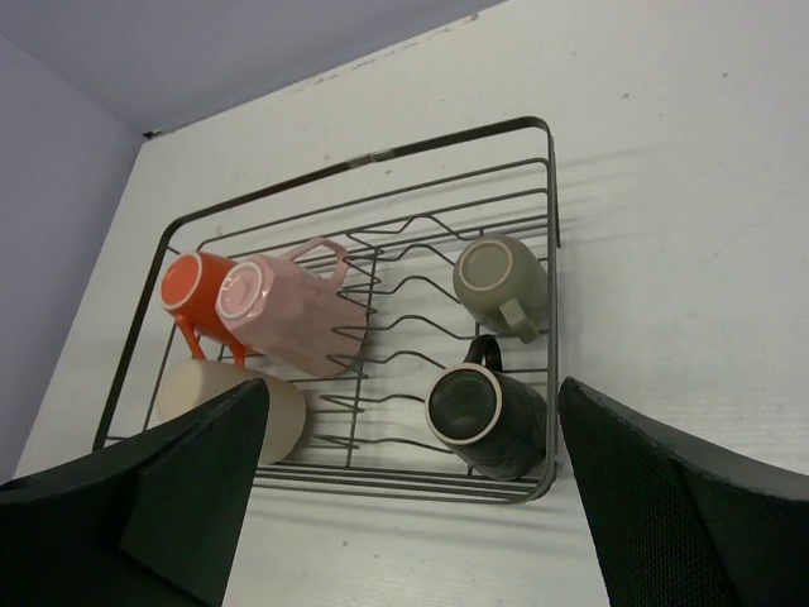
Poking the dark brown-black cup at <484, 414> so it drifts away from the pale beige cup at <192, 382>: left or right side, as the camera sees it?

Left

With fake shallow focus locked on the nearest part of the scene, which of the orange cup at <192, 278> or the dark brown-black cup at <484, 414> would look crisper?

The dark brown-black cup

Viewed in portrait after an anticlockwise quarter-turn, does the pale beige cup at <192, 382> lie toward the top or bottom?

Bottom

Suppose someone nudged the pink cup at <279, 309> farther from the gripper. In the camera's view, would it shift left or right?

Left

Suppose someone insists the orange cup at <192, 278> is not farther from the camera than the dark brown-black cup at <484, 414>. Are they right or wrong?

Wrong

